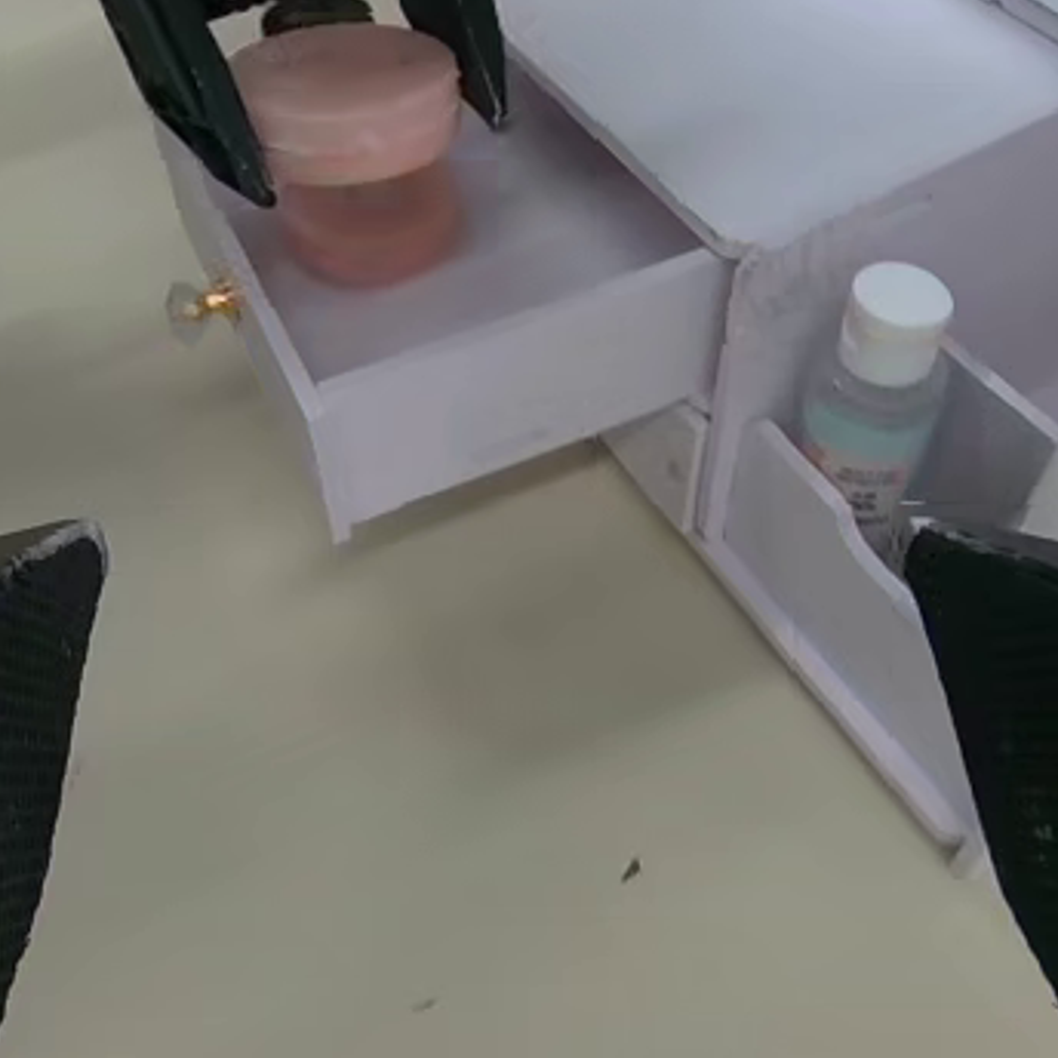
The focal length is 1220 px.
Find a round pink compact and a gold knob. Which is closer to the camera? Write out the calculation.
Round pink compact: at (355, 103), depth ~ 28.6 cm
Gold knob: at (192, 309), depth ~ 31.8 cm
Depths: 28.6 < 31.8
Closer to the camera: round pink compact
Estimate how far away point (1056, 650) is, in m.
0.080
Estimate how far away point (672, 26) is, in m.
0.349
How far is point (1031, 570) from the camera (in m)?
0.083
